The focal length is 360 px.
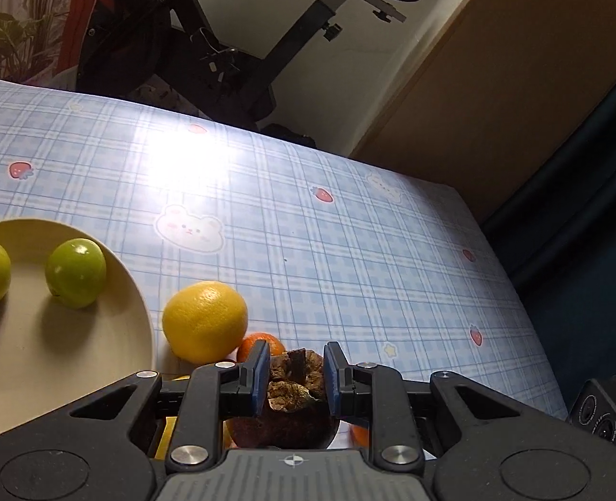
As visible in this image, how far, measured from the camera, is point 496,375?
394mm

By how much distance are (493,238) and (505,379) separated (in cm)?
39.7

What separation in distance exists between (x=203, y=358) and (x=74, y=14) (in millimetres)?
1013

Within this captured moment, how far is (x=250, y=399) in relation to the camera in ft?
0.317

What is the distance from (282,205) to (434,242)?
0.800 ft

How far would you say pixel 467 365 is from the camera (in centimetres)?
37.9

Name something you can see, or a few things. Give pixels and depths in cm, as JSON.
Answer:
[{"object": "plate", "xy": [110, 351], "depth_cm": 20.8}]

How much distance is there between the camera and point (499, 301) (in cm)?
50.2

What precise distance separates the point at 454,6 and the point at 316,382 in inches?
31.26

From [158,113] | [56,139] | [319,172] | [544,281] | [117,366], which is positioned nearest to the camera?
[117,366]

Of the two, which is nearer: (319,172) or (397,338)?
(397,338)

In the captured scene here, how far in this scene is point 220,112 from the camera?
39.45 inches

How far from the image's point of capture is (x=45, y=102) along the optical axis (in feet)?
1.043

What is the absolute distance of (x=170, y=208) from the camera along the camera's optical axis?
317 millimetres

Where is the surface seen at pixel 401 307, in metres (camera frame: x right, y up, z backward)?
(0.104, -0.063, -0.384)

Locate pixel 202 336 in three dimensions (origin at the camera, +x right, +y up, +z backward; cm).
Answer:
(-6.5, -5.3, -21.0)

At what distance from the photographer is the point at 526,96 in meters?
0.520

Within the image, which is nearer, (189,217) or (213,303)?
(213,303)
